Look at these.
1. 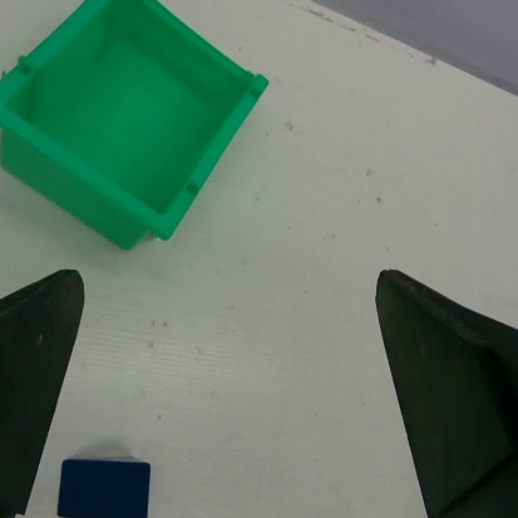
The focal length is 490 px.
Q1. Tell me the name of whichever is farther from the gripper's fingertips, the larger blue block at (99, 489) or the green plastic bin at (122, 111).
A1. the green plastic bin

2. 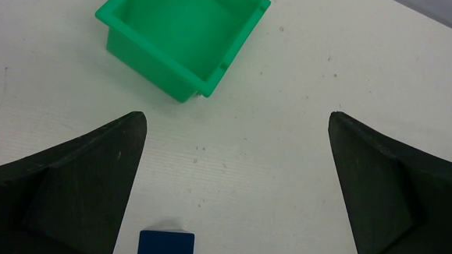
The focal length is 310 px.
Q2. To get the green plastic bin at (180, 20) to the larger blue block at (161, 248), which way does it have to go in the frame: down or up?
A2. down

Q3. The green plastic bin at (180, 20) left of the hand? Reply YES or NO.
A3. YES

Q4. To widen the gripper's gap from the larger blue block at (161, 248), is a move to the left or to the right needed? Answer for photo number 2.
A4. right

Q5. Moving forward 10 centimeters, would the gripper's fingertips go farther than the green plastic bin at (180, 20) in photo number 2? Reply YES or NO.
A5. NO

